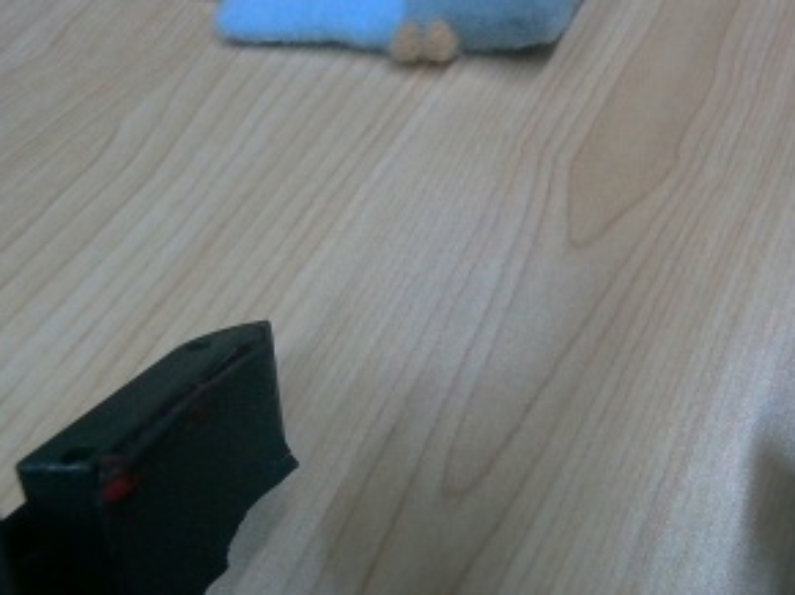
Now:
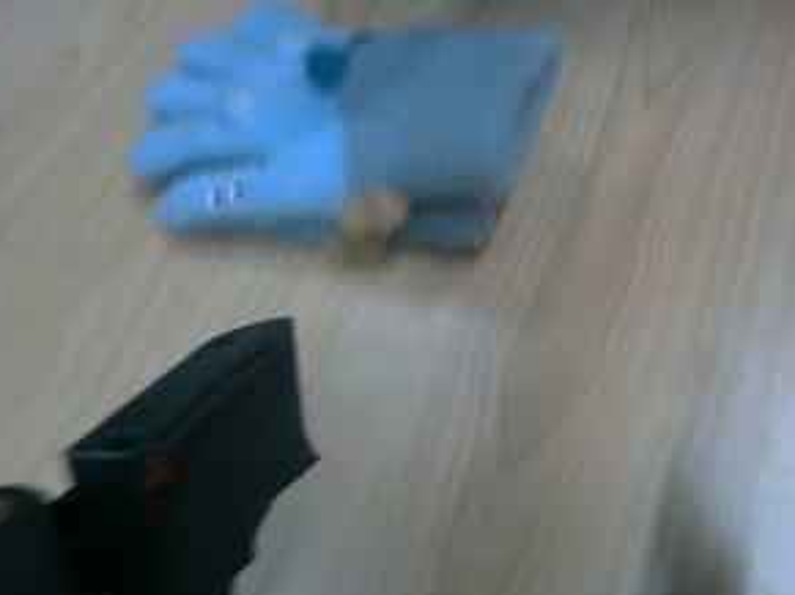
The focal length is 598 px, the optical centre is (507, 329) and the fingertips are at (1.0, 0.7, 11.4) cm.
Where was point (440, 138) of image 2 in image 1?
out of view
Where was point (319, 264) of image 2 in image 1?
[382, 68]
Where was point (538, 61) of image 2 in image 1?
out of view
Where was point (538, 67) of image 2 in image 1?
out of view
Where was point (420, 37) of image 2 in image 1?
out of view
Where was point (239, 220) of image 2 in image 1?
[293, 37]
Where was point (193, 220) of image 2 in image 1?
[247, 35]
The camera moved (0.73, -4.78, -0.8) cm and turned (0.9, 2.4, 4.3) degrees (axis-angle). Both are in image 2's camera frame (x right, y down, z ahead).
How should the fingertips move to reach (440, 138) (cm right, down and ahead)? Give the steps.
In image 1: out of view, so can't triangulate
Estimated depth ≈ 14.7 cm
Right of the camera = (x - centre x) × depth / focal length = (440 - 507) × 14.7 / 598 = -1.6 cm
Down from the camera = (y - centre y) × depth / focal length = (138 - 329) × 14.7 / 598 = -4.7 cm
Offset = (right, down, depth) - fingertips = (-1.6, -4.7, 14.7) - (1.0, 0.7, 11.4) = (-2.6, -5.4, 3.3) cm
Would closing now pinch that exact spot? no
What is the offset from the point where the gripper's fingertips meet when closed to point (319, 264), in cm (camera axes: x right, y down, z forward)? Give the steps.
In image 1: (382, 68)
Lens distortion: small
Corrected for the turn = (382, 68) rotated by (-0.9, -2.4, -4.3) degrees = (338, 88)
Disparity in y = 88 - 264 = -176 px
Pixels from centre = 88 - 329 = -241 px
Depth = (focal length × move down - pixels from centre × move ahead) / disparity = (598 × (-4.78) - (-241) × (-0.8)) / (-176) = (-2858.44 - 192.8) / (-176) = -3051.24 / (-176) = 17.3 cm
Right of the camera = (x - centre x) × depth / focal length = (319 - 507) × 17.3 / 598 = -5.4 cm
Down from the camera = (y - centre y) × depth / focal length = (264 - 329) × 17.3 / 598 = -1.9 cm
Offset = (right, down, depth) - fingertips = (-5.4, -1.9, 17.3) - (1.0, 0.7, 11.4) = (-6.4, -2.6, 5.9) cm
Would closing now pinch that exact spot? no
